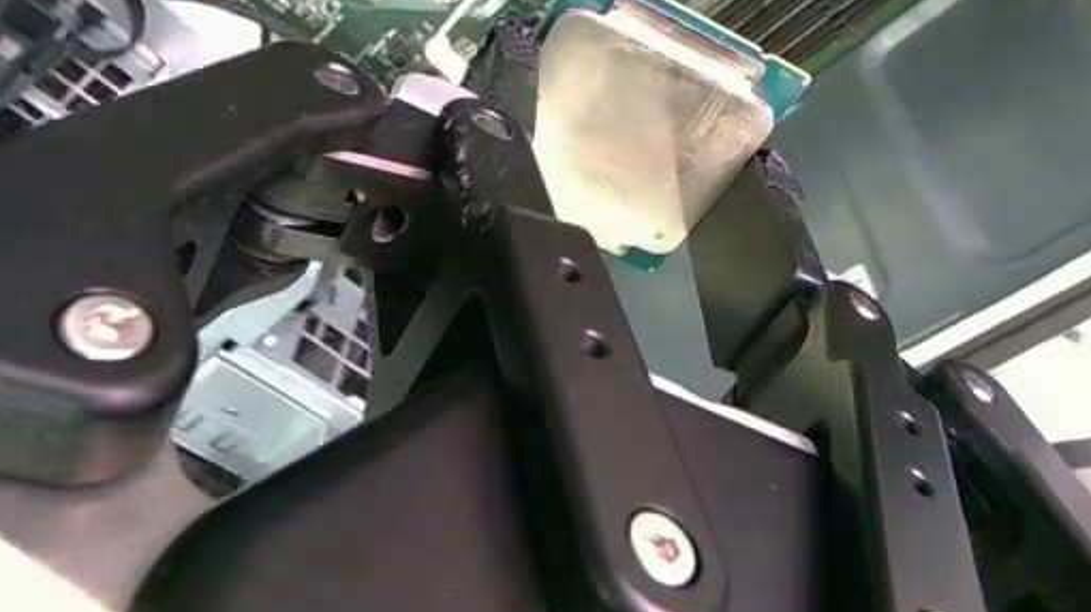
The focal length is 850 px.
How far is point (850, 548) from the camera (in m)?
0.077
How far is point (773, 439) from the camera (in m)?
0.091
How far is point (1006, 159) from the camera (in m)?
0.241
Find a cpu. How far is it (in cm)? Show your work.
Position in the image: (644, 133)
Endpoints: (537, 68), (734, 176)
Size in pixels = √((734 - 537)² + (176 - 68)²) = 225 px
Actual size ≈ 4.0 cm
Distance from the camera = focal length · actual size / size in pixels = 850 · 4.0 / 225 = 15.1 cm
